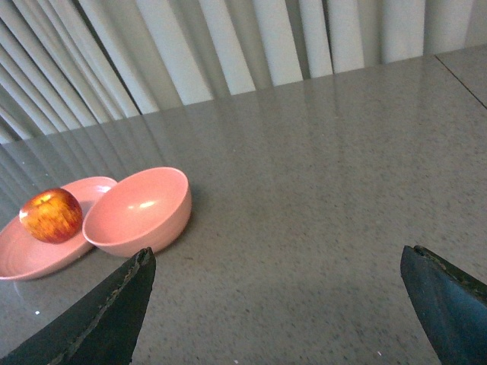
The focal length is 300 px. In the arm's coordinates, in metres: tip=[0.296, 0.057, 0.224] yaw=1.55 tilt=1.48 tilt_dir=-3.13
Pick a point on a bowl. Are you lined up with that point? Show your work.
Bowl: pixel (139, 211)
Going straight down, the gripper lands: below the image
Gap right in the image: about -0.204 m
Gap up in the image: about 0.250 m
Image right, in the arm's axes = (cos(yaw), sin(yaw)) = (cos(1.55), sin(1.55)) = (0.021, 1.000)
Image up, in the arm's axes = (-sin(yaw), cos(yaw)) = (-1.000, 0.021)
Move = gap right * image right + gap up * image up = -0.204 * (0.021, 1.000) + 0.250 * (-1.000, 0.021) = (-0.254, -0.199) m
Goal = tip + move = (0.296, 0.057) + (-0.254, -0.199) = (0.042, -0.142) m
Distance to move = sqrt((-0.254)^2 + (-0.199)^2) = 0.323 m
Lined up (within 0.02 m)? 0.323 >= 0.02, so no
